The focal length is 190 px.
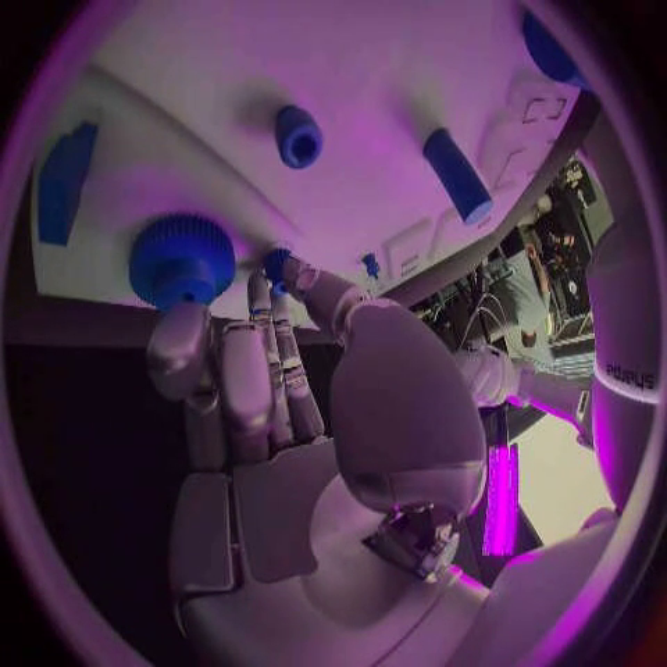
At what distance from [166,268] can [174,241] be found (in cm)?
1.3

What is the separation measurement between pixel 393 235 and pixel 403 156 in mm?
84

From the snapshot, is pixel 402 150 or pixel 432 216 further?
pixel 432 216

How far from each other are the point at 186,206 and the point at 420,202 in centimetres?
15.0

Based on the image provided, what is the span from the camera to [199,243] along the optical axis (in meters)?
0.07

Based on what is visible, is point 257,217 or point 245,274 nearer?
point 257,217

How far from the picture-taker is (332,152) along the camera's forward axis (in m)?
0.07

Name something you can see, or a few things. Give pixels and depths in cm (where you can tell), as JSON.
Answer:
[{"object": "gear", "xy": [181, 259], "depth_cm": 7.0}, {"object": "small blue peg", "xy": [278, 266]}]

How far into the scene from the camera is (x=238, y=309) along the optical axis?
0.549ft

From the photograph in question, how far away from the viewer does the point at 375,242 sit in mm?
159

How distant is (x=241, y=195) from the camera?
2.87 inches

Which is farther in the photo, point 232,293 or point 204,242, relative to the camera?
point 232,293

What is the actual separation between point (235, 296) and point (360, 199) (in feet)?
0.38

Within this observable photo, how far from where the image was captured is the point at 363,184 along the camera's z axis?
0.09 m

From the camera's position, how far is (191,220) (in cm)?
6.7

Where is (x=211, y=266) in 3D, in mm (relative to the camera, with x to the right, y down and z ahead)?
(-61, -29, 86)

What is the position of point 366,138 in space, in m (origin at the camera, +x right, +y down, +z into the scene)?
(0.016, -0.068, 0.063)

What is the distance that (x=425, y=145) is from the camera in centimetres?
6.9
